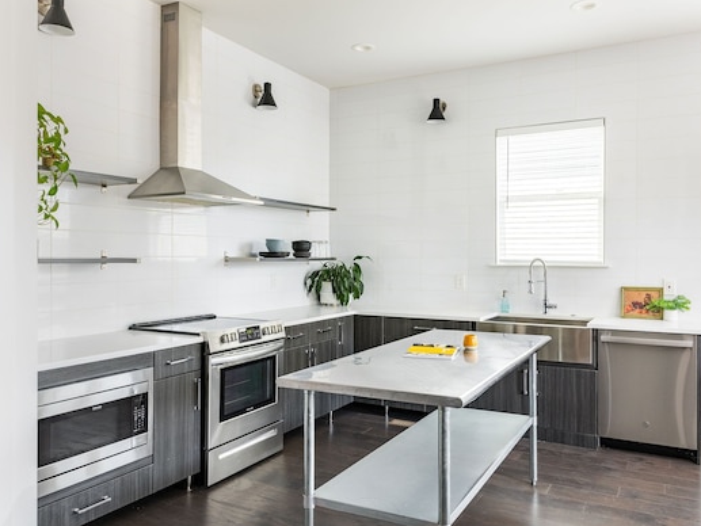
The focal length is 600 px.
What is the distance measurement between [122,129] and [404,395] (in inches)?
103

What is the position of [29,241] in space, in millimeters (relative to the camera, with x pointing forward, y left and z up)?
(2564, 1380, 91)

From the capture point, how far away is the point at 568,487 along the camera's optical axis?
11.6 feet

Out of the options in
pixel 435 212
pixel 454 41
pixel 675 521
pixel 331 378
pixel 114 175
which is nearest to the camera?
pixel 331 378

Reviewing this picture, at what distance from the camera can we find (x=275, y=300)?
17.1ft

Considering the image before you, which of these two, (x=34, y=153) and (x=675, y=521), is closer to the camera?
(x=34, y=153)

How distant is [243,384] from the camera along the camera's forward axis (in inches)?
149

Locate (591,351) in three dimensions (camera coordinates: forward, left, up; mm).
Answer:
(4268, -1727, -635)

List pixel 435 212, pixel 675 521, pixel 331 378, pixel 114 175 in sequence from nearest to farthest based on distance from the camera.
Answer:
1. pixel 331 378
2. pixel 675 521
3. pixel 114 175
4. pixel 435 212

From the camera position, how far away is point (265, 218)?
505 centimetres

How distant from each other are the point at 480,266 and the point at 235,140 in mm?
2351

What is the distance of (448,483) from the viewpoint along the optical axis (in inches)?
88.6

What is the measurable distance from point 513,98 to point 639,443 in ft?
9.52

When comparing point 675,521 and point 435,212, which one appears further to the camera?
point 435,212

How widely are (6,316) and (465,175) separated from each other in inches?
153

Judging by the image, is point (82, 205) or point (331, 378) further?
point (82, 205)

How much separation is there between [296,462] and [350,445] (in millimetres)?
500

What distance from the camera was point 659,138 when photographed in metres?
4.57

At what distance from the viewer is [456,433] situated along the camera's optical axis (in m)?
3.34

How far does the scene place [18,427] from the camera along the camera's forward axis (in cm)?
252

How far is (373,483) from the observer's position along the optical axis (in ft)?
8.79

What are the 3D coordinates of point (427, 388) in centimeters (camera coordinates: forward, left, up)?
(222, -29, -47)

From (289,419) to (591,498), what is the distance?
208cm
